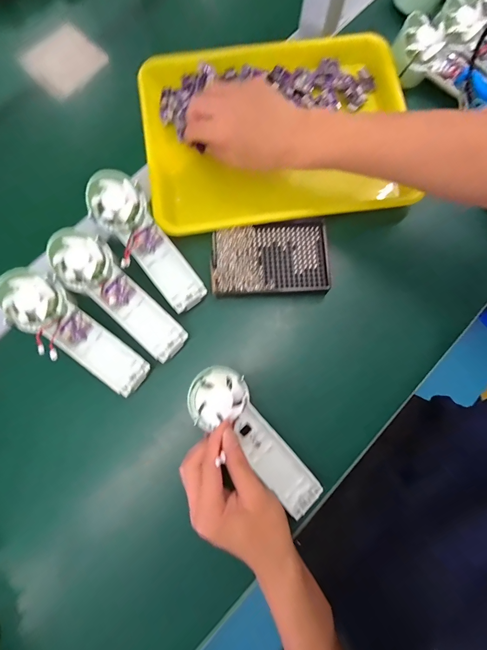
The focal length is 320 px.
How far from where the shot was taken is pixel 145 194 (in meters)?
0.38

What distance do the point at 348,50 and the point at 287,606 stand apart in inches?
25.08

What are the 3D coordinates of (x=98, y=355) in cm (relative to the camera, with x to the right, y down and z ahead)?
(-16.0, 3.4, 35.3)

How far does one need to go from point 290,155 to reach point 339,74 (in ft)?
0.65

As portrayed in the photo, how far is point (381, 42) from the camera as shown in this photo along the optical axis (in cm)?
41.5

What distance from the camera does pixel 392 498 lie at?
391mm

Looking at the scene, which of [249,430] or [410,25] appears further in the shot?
[410,25]

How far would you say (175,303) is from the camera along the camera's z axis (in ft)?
1.18

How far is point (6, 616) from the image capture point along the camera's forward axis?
1.112 ft

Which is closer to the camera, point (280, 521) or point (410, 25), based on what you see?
point (280, 521)

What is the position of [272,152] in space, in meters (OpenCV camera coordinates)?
(0.030, -0.183, 0.340)

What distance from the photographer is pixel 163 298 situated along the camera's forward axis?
0.36 m

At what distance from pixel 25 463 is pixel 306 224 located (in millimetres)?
485

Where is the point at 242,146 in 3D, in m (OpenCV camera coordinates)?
(-0.001, -0.190, 0.342)

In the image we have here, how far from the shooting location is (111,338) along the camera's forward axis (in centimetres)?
35.8

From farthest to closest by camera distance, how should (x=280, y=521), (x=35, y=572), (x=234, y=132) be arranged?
(x=35, y=572), (x=234, y=132), (x=280, y=521)

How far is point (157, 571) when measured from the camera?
1.623 ft

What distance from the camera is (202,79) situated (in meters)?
0.42

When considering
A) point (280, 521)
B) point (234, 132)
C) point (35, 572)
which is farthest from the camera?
point (35, 572)

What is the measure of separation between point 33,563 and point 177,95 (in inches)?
23.95

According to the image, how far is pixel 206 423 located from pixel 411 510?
0.26m

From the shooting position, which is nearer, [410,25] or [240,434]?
[240,434]

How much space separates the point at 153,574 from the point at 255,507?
336mm
